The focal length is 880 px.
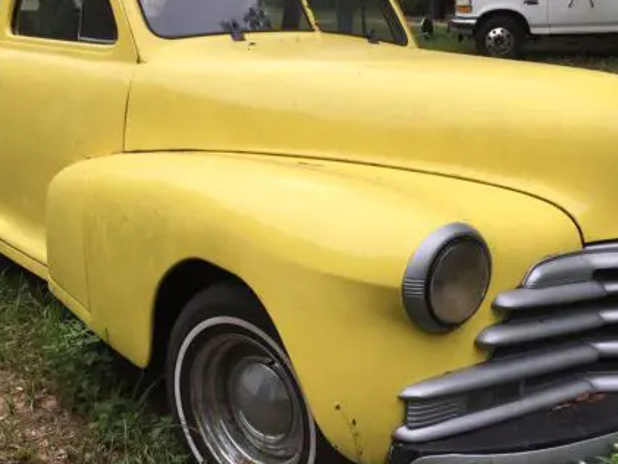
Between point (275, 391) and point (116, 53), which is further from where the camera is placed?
point (116, 53)

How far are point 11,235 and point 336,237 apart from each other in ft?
7.80

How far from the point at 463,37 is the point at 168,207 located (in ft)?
40.7

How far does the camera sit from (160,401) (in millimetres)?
3355

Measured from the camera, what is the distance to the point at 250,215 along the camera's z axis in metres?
2.40

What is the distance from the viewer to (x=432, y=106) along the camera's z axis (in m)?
2.71

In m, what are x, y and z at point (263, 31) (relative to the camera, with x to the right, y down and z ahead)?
(-0.18, -0.82, 3.59)

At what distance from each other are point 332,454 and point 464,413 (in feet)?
1.29

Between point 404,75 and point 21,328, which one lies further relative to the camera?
point 21,328

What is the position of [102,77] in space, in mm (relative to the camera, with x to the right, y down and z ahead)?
(-809, -606, 3469)

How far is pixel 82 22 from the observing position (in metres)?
3.71

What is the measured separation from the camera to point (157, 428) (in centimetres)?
299

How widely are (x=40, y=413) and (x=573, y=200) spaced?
83.4 inches

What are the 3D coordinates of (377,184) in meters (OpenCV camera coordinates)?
(0.20, -0.14, 2.49)

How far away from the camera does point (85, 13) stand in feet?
12.1

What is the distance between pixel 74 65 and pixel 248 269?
5.62ft

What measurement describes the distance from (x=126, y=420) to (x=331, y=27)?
1887mm

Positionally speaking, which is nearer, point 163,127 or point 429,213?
point 429,213

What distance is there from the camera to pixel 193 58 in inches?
128

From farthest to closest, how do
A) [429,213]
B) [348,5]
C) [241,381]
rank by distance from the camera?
[348,5]
[241,381]
[429,213]

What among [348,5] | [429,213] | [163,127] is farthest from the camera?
[348,5]

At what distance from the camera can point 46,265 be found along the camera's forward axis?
12.2 ft

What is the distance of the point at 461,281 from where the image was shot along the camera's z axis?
2.15 m
